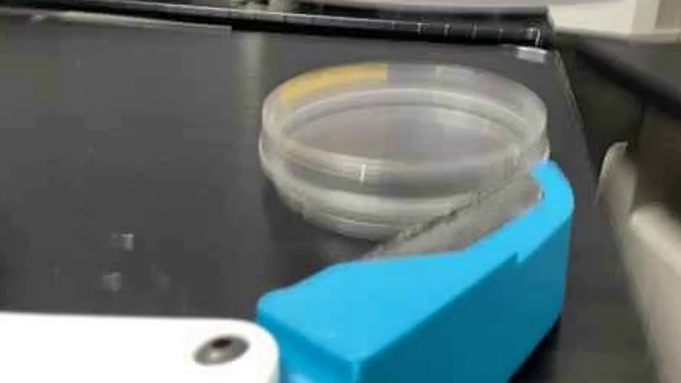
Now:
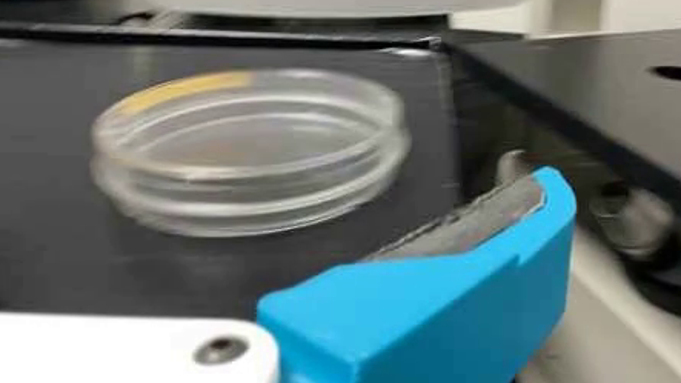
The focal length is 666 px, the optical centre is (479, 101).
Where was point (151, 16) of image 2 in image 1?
[267, 1]
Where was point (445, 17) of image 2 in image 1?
[545, 13]
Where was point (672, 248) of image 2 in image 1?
out of view
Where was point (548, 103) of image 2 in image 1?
[675, 99]
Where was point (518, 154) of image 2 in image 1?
[624, 148]
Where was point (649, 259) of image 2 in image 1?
out of view
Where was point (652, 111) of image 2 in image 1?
out of view
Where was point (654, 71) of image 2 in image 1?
out of view
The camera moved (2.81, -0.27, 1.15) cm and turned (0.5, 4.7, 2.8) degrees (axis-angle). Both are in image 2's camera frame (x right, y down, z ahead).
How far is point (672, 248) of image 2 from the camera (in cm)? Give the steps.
Same point in image 1: out of view, so can't triangulate
Estimated depth ≈ 26.7 cm
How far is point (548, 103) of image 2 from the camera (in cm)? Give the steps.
Same point in image 1: (675, 99)
Lens distortion: small
Without the rotation = (675, 99) rotated by (-0.5, -4.7, -2.8) degrees = (617, 97)
Shift in x = 617 - 548 = 69 px
Pixels from centre = 617 - 479 = 138 px
Depth = (focal length * move right - pixels from centre * move ahead) / shift = (666 * 2.81 - 138 * 1.15) / 69 = (1871.46 - 158.7) / 69 = 1712.76 / 69 = 24.8 cm
